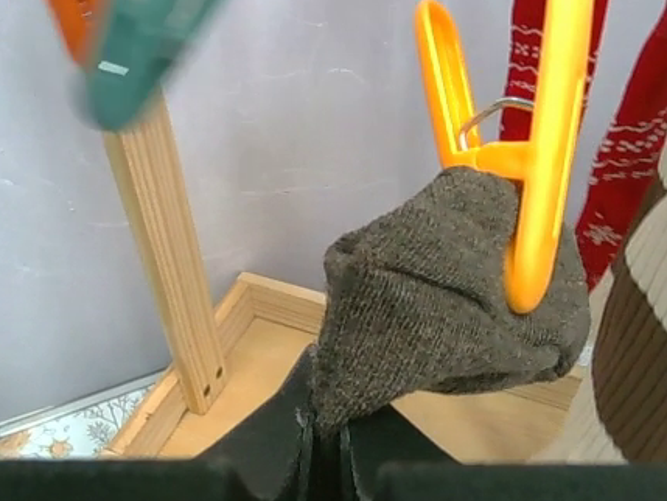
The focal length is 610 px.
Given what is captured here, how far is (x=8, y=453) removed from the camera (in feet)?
1.720

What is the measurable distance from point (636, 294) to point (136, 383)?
1.651 feet

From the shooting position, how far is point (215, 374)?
0.543m

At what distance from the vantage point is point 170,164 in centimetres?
40.6

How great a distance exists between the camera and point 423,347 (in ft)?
0.323

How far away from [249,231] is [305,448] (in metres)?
0.519

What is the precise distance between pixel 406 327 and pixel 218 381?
482 millimetres

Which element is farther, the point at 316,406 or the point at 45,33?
the point at 45,33

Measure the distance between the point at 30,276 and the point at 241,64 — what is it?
0.258 meters

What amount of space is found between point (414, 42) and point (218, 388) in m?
0.357

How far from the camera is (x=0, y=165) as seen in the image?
0.468m

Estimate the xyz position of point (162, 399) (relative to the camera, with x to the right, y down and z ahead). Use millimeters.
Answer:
(-142, 124, 503)

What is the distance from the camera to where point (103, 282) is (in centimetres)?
56.1

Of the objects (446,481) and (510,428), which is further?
(510,428)

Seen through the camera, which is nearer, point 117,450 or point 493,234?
point 493,234

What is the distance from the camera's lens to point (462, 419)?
1.749 ft

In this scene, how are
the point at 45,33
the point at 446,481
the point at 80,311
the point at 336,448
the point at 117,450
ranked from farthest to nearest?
the point at 80,311 > the point at 117,450 > the point at 45,33 > the point at 336,448 > the point at 446,481

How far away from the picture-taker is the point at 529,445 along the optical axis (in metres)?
0.511

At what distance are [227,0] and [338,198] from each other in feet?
0.723

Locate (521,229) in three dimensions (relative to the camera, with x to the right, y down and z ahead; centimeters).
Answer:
(3.4, -0.4, 11.1)

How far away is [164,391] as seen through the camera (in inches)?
19.99

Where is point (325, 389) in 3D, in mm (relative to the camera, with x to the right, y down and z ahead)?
(-1, 22, 97)

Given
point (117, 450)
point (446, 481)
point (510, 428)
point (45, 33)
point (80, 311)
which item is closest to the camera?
point (446, 481)
